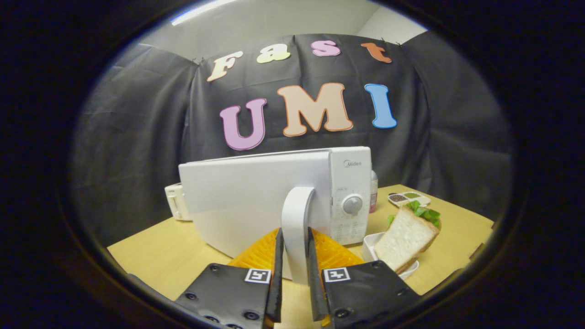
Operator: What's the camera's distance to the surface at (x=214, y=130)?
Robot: 81 centimeters
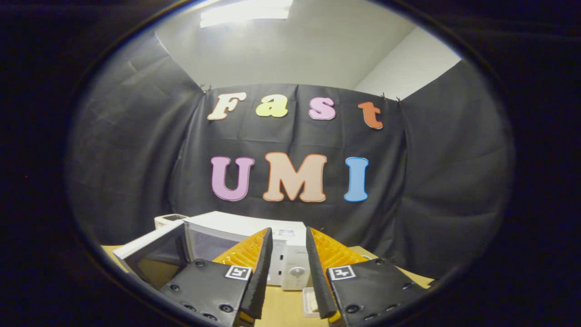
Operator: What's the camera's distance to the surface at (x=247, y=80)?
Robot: 194 centimeters
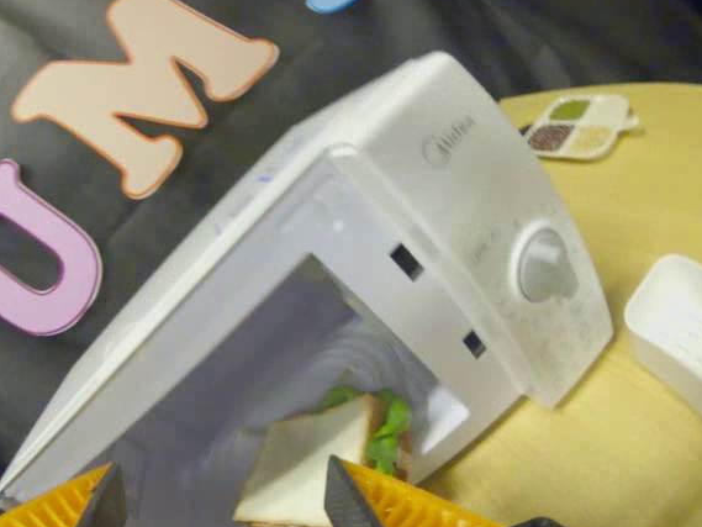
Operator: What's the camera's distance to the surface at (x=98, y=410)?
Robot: 17 centimeters
